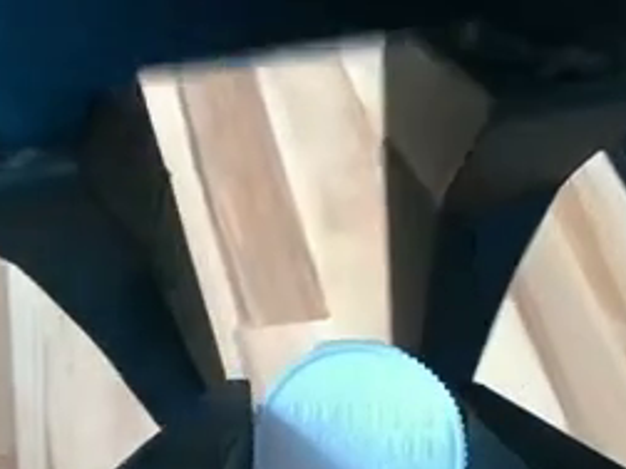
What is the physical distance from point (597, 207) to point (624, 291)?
52mm

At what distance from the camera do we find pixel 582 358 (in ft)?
1.165

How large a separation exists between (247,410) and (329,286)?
0.262 m

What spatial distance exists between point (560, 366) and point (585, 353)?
0.015m

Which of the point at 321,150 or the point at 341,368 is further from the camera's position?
the point at 321,150

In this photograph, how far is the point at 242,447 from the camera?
84 millimetres

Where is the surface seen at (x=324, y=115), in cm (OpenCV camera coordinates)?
(0.5, -6.1, 42.2)

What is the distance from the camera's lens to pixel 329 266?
0.362 meters

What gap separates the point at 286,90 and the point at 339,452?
353mm

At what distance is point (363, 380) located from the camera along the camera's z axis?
0.093 meters

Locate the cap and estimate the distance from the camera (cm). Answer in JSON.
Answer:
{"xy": [356, 388], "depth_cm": 9.3}

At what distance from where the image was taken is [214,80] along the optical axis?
42.3 centimetres

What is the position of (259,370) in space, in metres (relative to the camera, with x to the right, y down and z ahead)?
(-0.022, 0.055, 0.323)

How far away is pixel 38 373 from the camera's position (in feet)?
0.998

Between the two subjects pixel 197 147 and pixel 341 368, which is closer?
pixel 341 368

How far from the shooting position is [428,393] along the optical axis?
94 mm

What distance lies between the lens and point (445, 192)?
0.102 meters
